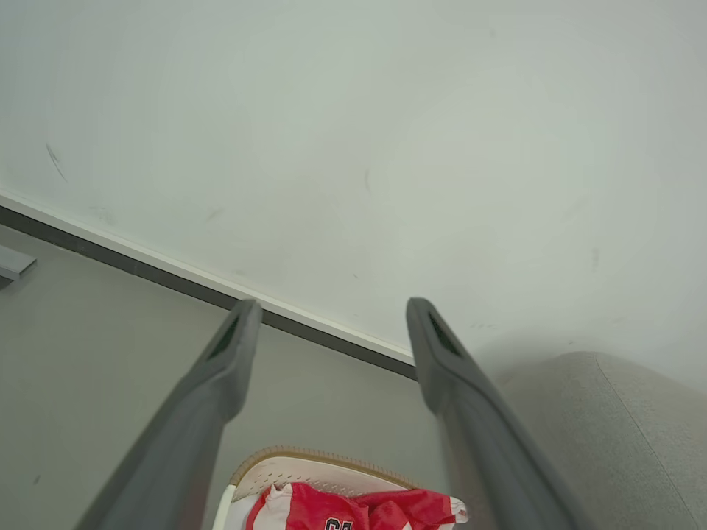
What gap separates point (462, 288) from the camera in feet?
2.306

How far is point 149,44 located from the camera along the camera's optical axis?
0.467 meters

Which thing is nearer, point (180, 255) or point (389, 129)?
point (389, 129)

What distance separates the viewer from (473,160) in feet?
1.853

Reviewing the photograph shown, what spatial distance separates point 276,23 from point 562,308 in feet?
2.286

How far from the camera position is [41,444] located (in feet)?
1.325

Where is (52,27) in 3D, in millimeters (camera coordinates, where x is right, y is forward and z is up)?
(-406, 450, 324)

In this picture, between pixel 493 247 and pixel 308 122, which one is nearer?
pixel 308 122

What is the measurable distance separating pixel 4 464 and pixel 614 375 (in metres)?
0.849

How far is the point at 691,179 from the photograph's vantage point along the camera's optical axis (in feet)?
1.910

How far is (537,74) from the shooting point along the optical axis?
1.645 ft

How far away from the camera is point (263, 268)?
67.7 centimetres

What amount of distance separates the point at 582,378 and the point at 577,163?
0.338 metres

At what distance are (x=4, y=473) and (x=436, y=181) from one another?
69.4cm

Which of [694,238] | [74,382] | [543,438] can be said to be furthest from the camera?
[694,238]

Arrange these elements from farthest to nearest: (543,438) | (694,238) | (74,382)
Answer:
(694,238)
(543,438)
(74,382)

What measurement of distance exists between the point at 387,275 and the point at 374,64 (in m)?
0.349

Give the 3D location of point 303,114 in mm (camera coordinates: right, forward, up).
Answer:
(-73, 523, 219)

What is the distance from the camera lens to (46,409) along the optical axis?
0.436m

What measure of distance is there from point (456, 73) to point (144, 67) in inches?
16.89

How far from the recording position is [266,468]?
0.411 m

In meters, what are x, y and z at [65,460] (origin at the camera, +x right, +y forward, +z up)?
(-0.362, 0.405, -0.247)
